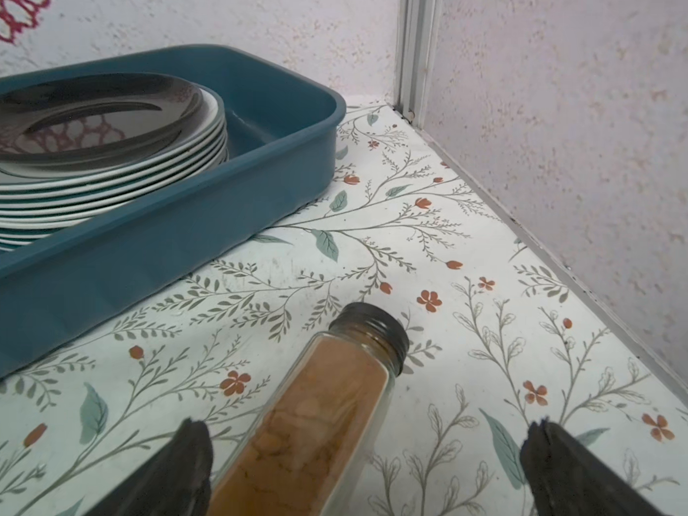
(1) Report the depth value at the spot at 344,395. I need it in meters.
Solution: approx. 0.14 m
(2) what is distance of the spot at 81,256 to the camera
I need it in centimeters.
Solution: approx. 17 cm
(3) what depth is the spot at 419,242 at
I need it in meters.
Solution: approx. 0.26 m
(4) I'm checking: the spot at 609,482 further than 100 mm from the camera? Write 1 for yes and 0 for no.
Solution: 0
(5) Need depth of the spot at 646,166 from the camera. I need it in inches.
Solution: approx. 9 in
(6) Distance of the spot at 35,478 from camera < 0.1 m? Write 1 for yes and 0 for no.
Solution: 0
